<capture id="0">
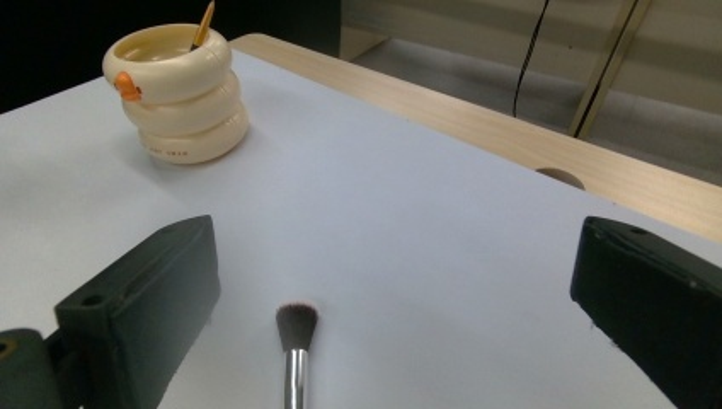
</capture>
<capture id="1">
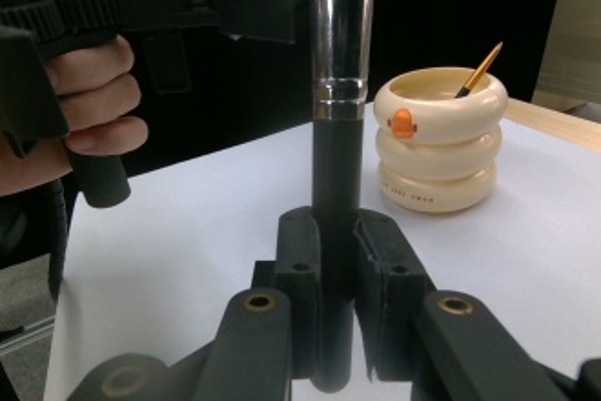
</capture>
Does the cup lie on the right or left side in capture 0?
left

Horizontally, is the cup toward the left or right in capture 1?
right

